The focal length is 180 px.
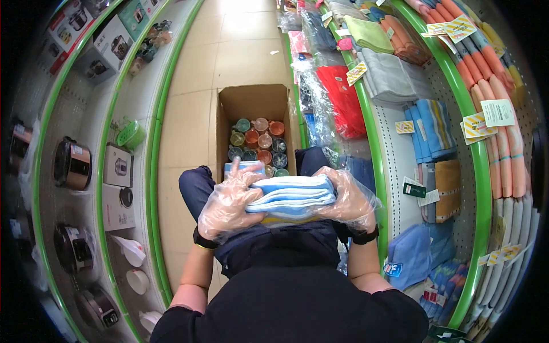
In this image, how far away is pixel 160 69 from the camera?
1011 mm

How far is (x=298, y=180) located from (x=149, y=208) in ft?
3.431

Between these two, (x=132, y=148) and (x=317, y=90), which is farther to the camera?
(x=132, y=148)

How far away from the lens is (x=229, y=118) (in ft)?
3.311

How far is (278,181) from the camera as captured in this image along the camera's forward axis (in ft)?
1.002

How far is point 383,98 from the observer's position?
1.385 ft

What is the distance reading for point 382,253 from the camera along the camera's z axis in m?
0.402

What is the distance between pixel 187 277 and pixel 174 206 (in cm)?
88.1

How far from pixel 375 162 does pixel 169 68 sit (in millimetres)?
1505

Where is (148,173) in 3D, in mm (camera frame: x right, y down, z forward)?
(-812, 36, 923)

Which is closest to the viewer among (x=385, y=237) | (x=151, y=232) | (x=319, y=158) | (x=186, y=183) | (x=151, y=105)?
(x=385, y=237)

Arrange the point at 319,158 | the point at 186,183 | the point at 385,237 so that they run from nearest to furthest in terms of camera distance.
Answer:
the point at 385,237 → the point at 186,183 → the point at 319,158

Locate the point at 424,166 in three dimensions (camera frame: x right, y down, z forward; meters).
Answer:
(0.473, -0.007, 0.414)

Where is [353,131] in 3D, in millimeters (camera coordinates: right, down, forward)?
(332, -158, 689)

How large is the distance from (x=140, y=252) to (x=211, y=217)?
794 mm

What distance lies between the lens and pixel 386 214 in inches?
16.47

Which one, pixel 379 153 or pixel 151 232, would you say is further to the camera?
pixel 151 232

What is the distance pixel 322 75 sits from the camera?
73.2 centimetres

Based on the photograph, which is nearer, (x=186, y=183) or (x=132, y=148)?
(x=186, y=183)

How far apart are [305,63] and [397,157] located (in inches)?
24.99

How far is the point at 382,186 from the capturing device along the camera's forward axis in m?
0.434

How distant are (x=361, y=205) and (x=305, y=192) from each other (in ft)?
0.337

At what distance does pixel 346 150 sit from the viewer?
28.80 inches
